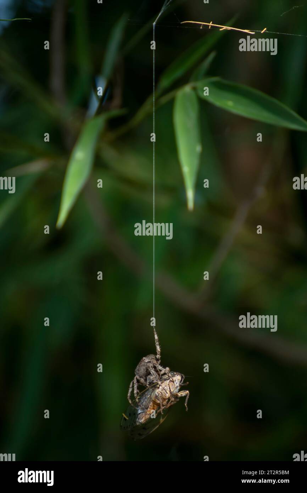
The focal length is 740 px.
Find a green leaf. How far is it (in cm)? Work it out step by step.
Location: (188, 138)
Edges: (185, 87), (191, 209)
Size in pixels = sqrt((191 - 185)^2 + (209 - 87)^2) = 122 px
Real size: about 4.9 cm
Depth = focal length * real size / size in pixels = 740 * 4.9 / 122 = 29.7 cm
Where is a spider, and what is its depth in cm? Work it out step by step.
Location: (148, 371)
Edges: (130, 403), (157, 334)
Size in pixels = sqrt((157 - 130)^2 + (403 - 334)^2) = 74 px
Real size: about 2.9 cm
Depth = focal length * real size / size in pixels = 740 * 2.9 / 74 = 29.0 cm
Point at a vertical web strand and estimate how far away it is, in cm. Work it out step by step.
Location: (162, 10)
Edges: (152, 315), (167, 0)
Size in pixels = sqrt((167 - 152)^2 + (315 - 0)^2) = 315 px
Real size: about 14.0 cm
Depth = focal length * real size / size in pixels = 740 * 14.0 / 315 = 32.9 cm
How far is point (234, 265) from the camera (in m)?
0.457
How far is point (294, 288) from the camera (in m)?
0.434
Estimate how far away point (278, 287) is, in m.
0.448
